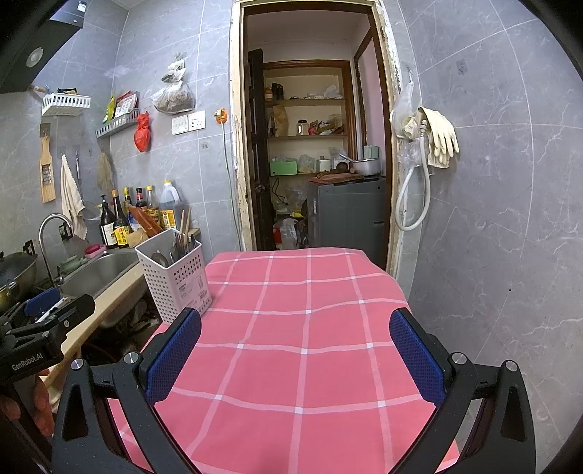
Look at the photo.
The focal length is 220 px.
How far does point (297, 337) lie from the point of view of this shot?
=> 34.7 cm
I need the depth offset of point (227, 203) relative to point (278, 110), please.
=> -96.3 cm
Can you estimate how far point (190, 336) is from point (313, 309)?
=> 34.7 cm
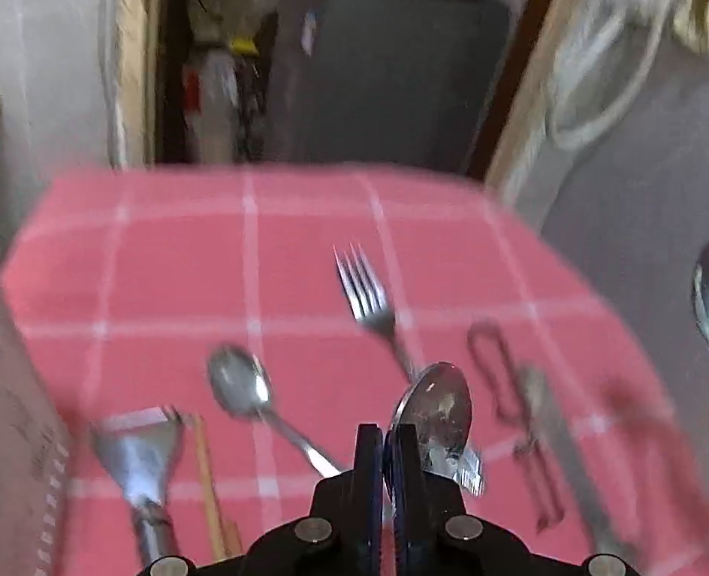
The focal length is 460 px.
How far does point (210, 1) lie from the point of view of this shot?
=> 157.0 cm
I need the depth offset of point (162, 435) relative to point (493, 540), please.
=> 15.4 cm
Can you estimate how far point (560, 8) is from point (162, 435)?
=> 87.2 cm
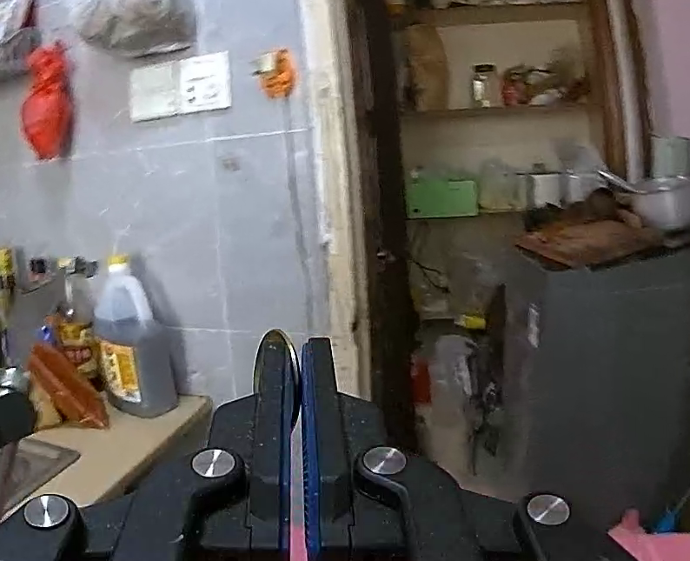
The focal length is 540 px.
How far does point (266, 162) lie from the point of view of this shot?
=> 75.4 cm
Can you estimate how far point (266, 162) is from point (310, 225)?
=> 11.2 cm
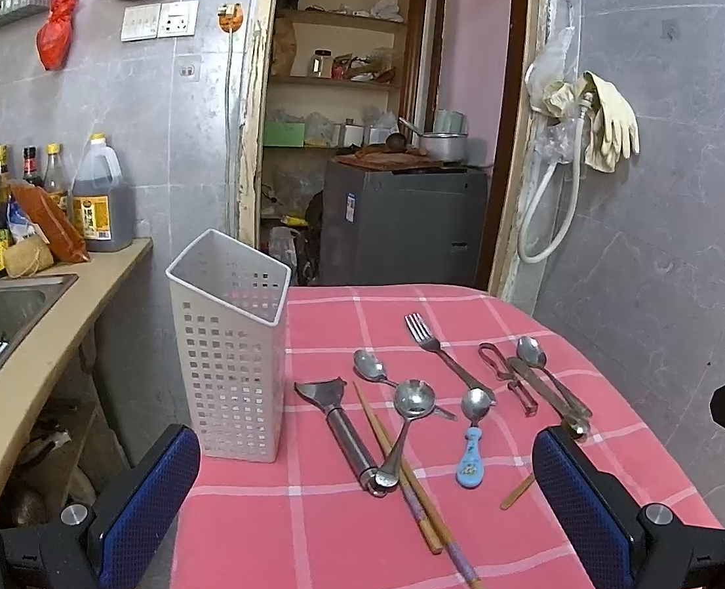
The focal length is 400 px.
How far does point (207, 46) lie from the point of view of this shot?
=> 70.2 cm
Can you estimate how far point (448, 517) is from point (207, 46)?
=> 91.7 cm
